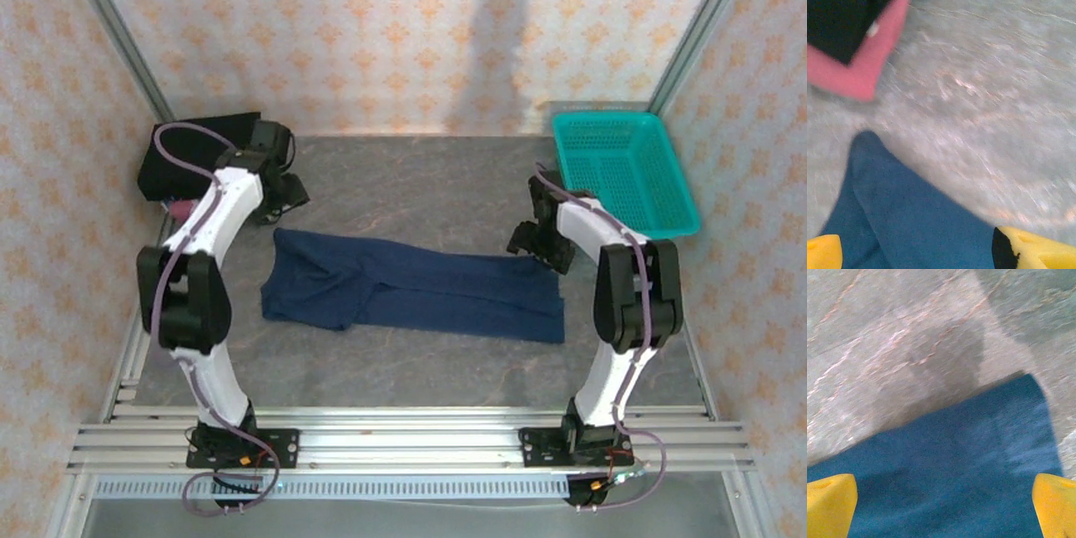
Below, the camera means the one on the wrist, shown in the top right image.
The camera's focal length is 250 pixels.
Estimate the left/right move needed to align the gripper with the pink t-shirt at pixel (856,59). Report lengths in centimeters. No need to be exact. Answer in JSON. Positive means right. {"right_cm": -4}
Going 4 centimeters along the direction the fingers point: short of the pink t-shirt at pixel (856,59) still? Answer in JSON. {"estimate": true}
